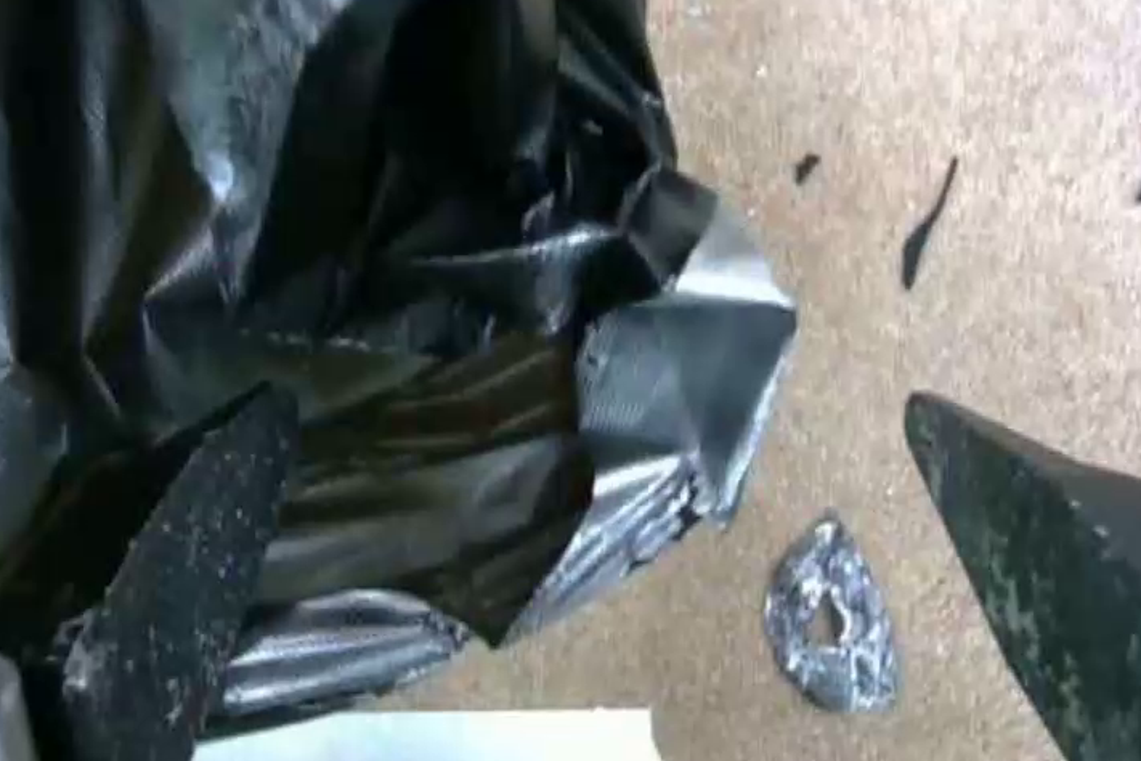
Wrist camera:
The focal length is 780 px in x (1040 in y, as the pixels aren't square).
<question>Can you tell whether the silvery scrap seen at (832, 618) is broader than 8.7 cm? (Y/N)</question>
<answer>N.</answer>
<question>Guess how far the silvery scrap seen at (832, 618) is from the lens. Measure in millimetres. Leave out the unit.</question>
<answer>373</answer>
